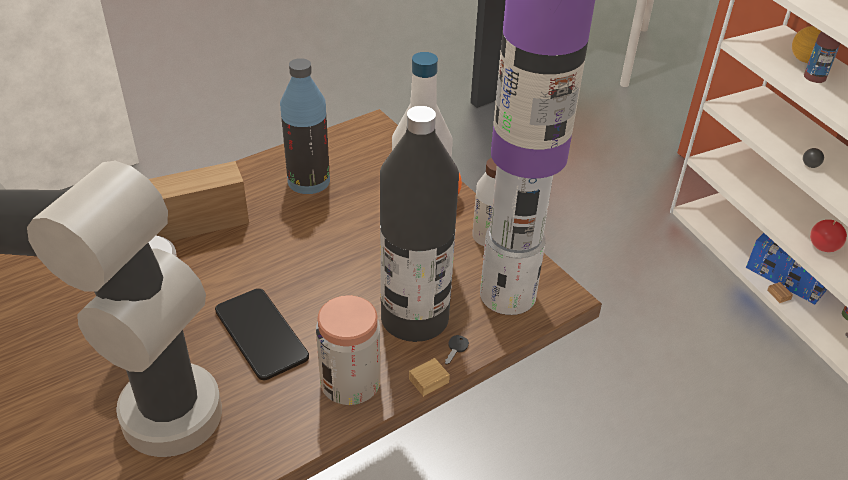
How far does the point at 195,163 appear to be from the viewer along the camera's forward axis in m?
2.406

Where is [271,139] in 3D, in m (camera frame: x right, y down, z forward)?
(-0.435, -0.287, 2.498)

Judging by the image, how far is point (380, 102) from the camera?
2653 millimetres

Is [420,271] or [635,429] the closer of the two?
[420,271]

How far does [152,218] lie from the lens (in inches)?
32.33

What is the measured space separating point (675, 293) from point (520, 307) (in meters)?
1.078

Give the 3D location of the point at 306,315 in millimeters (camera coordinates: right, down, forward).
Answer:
(-151, 97, 1123)

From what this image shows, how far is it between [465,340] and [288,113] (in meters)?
0.402

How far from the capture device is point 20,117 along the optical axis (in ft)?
6.963

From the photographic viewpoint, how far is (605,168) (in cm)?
244.2

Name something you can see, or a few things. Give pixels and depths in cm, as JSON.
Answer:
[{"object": "key", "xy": [456, 346], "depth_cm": 108.7}, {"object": "block", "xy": [202, 200], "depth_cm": 119.4}]

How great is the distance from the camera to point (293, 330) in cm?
110.3

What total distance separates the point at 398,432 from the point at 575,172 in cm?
99.0

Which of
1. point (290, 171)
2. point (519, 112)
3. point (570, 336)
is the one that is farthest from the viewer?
point (570, 336)

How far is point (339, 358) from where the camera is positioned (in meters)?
0.959

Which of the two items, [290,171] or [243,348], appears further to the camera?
[290,171]

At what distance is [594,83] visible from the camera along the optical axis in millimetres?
2767

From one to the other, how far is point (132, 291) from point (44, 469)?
0.267m
